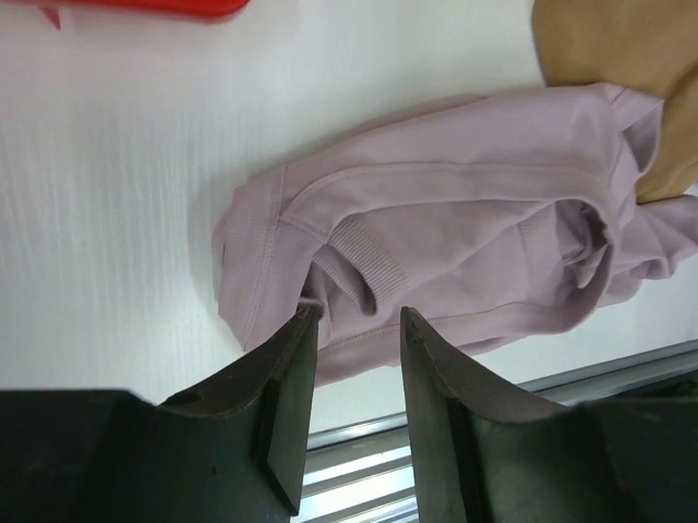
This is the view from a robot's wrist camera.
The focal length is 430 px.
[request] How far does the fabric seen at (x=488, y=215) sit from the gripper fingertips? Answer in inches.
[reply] approx. 6.0in
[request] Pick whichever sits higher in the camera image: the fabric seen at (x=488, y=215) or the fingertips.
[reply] the fabric seen at (x=488, y=215)
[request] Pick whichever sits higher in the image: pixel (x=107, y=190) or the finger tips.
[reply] pixel (x=107, y=190)
